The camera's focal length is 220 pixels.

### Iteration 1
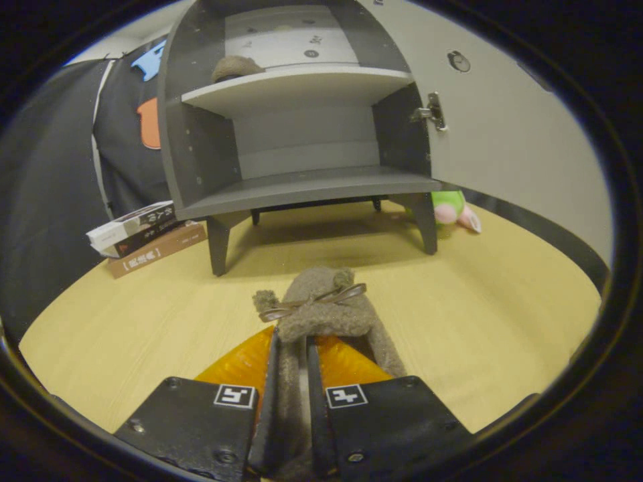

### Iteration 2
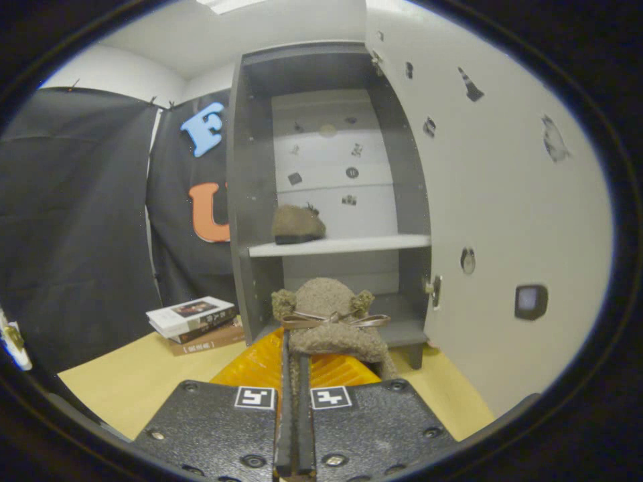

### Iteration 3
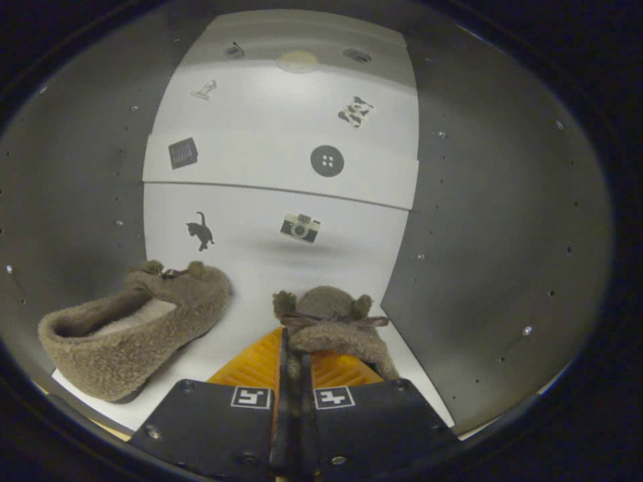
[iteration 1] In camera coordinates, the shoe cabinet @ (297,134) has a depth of 45.7 cm.
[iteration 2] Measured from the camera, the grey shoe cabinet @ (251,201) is 42.8 cm away.
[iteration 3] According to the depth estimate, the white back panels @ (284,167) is 21.4 cm from the camera.
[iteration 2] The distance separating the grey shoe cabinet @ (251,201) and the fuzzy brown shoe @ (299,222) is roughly 11.6 cm.
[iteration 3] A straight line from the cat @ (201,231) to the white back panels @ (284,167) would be 13.0 cm long.
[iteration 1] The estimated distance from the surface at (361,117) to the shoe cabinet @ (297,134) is 16.7 cm.
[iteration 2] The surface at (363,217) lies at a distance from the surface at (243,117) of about 44.2 cm.
